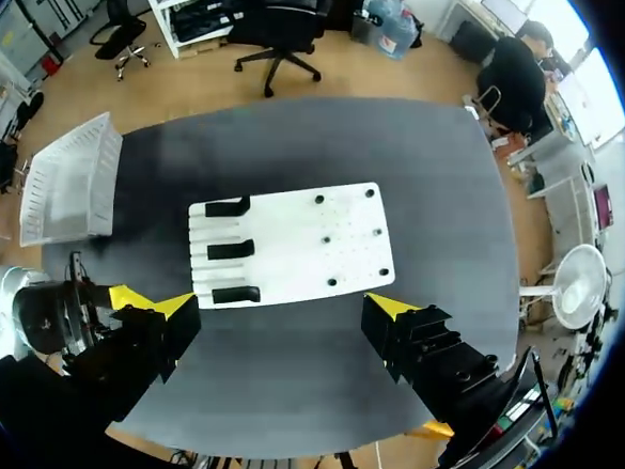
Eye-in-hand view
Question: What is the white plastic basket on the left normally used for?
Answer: Holding or carrying items

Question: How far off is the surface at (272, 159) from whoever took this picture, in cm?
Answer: 34.2cm

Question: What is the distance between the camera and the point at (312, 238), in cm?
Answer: 32.2cm

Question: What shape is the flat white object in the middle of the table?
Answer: It is roughly rectangular with rounded corners.

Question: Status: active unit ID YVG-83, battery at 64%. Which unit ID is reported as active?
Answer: The active unit ID is YVG-83.

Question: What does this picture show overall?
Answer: Two black robot grippers with yellow parts reach over a dark grey table holding a white board with black pieces and a white basket, in a busy room with a person in the background.

